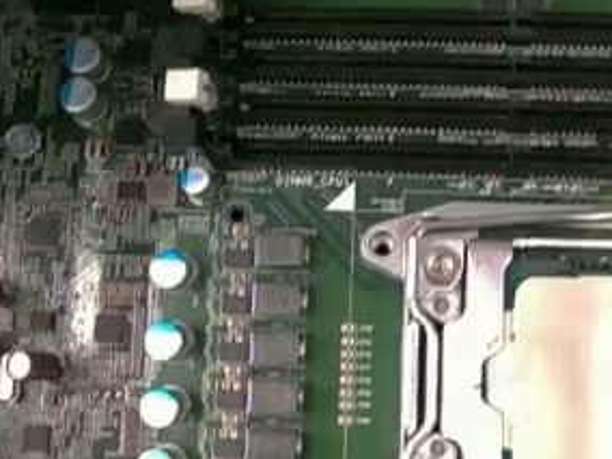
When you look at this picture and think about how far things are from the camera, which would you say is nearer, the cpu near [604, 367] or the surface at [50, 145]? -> Going with the cpu near [604, 367].
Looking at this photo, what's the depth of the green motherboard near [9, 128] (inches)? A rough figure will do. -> It's roughly 8 inches from the lens.
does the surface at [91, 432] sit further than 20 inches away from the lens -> Nope
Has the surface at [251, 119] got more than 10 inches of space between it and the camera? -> Nope
